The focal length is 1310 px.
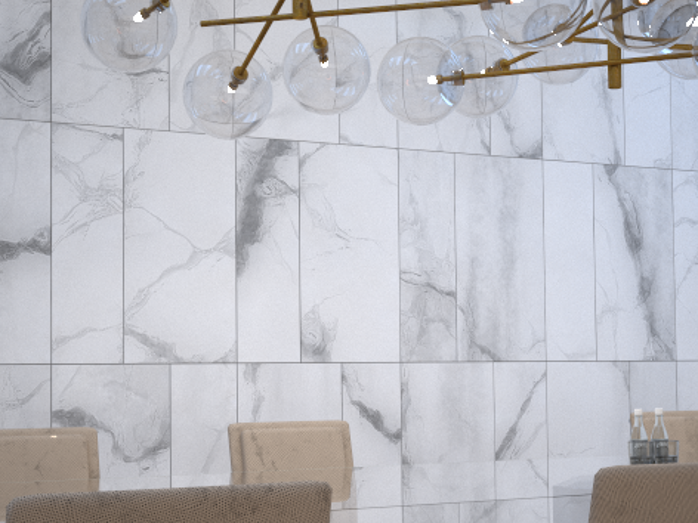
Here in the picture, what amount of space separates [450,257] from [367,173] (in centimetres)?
71

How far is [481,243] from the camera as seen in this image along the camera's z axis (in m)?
7.88

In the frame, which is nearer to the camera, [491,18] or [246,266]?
[491,18]

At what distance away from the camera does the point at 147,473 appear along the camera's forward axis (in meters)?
6.91

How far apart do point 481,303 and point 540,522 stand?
505cm

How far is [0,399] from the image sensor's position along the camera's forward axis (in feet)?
21.8

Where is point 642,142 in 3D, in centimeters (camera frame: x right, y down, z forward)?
(189, -77, 844)

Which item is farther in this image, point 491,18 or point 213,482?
point 213,482

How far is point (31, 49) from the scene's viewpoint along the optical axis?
22.5 feet

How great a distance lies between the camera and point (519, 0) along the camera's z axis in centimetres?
334

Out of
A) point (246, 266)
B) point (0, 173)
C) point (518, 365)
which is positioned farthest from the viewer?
point (518, 365)

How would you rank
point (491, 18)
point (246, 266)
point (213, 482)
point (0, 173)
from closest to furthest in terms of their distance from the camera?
point (491, 18), point (213, 482), point (0, 173), point (246, 266)

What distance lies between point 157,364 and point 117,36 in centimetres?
340

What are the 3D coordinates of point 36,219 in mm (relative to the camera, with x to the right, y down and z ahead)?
(-1597, -213, 6796)

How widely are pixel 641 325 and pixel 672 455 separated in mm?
4461

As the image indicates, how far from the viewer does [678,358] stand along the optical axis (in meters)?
8.41

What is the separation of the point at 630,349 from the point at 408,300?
5.27ft

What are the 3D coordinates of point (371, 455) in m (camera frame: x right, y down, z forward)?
(0.13, 1.11, 7.46)

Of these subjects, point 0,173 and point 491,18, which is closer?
point 491,18

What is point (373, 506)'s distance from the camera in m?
3.25

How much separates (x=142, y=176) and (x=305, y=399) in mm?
1514

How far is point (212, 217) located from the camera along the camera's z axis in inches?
283

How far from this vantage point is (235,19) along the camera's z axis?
3731 mm
